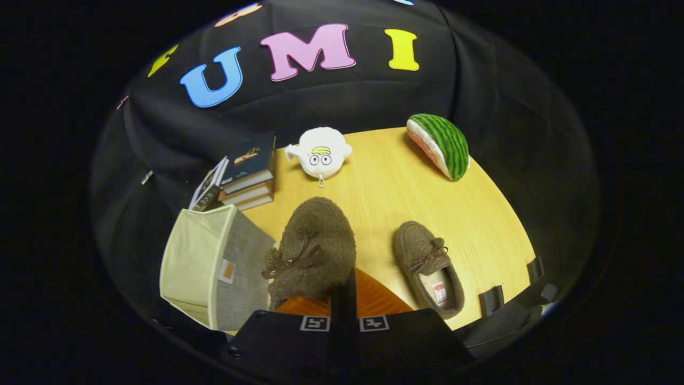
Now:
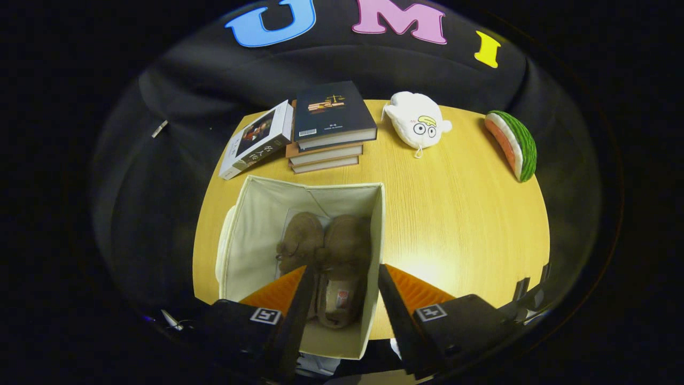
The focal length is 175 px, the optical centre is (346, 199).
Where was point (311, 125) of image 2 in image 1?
[230, 174]
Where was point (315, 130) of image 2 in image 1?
[231, 178]
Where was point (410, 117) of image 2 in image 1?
[306, 152]
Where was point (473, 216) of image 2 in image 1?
[381, 230]
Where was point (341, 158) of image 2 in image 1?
[257, 198]
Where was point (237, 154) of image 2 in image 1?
[195, 200]
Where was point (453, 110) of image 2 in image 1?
[376, 133]
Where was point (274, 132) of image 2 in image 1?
[212, 183]
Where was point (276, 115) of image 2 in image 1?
[217, 169]
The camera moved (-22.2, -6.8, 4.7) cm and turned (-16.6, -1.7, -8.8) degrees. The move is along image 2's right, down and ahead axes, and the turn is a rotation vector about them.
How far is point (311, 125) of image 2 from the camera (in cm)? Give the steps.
Match in image 1: (230, 174)
Lens distortion: too large to triangulate
Estimated depth ~ 34.1 cm
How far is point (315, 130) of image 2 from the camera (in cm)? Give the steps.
Match in image 1: (231, 178)
Lens distortion: too large to triangulate
Estimated depth ~ 33.2 cm
